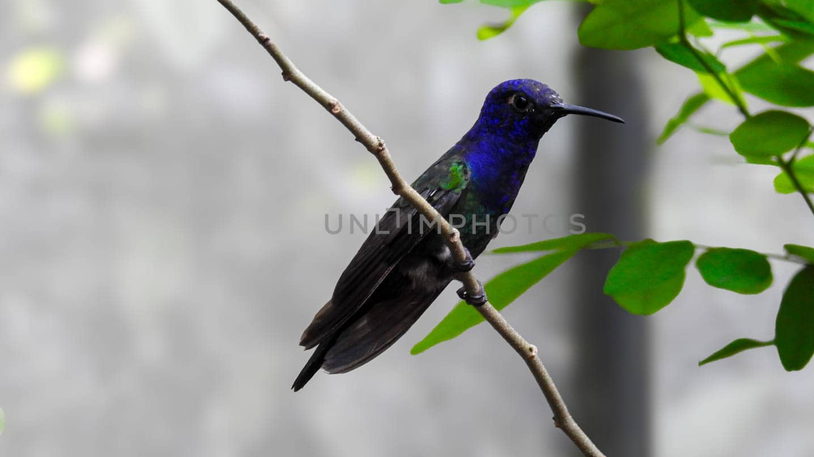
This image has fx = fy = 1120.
Query: Grasp planning: width of the hummingbird near [418, 244] in inches? Leave out the unit.
Result: 1.2
Query: How far is the green leaf near [496, 296] from me, looking through this camera in inches? Leave out the unit.
Result: 9.8
Query: The green leaf near [496, 296]: how long in inches? Leave out the unit.
Result: 1.7
Query: What's the depth to the hummingbird near [418, 244] in inches? Leave out the unit.
Result: 10.3
